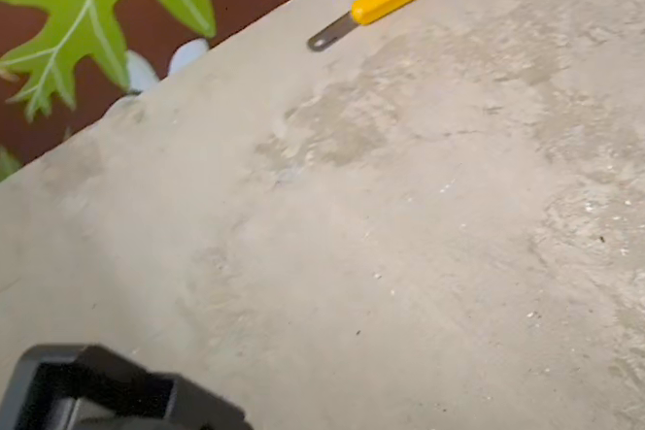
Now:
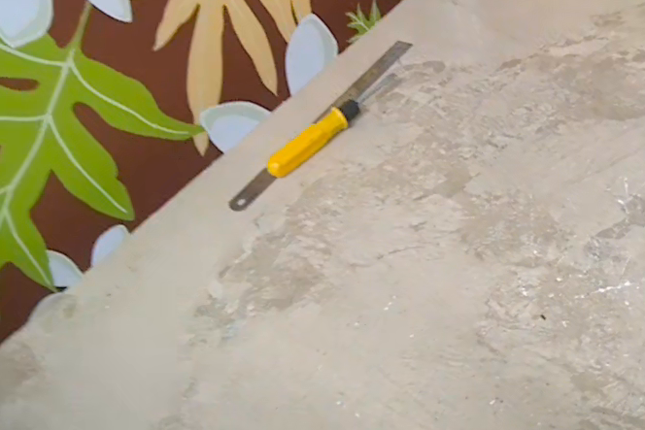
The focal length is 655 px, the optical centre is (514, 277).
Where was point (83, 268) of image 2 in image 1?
[159, 76]
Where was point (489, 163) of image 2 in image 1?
[582, 57]
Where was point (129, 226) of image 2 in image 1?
[209, 43]
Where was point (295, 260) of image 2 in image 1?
[362, 118]
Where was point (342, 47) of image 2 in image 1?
out of view
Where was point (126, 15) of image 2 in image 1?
out of view
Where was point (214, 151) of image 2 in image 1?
out of view
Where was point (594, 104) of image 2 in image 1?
out of view
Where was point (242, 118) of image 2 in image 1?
out of view
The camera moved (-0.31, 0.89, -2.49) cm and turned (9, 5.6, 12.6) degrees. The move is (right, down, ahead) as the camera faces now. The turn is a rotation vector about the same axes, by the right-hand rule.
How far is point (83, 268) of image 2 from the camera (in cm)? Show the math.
Same point in image 1: (159, 76)
Lens distortion: small, but non-square pixels can throw off triangulation
Depth by eye ~ 54.6 cm
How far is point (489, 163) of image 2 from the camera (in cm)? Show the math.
Same point in image 1: (582, 57)
Lens distortion: small, but non-square pixels can throw off triangulation
Depth by eye ~ 49.2 cm
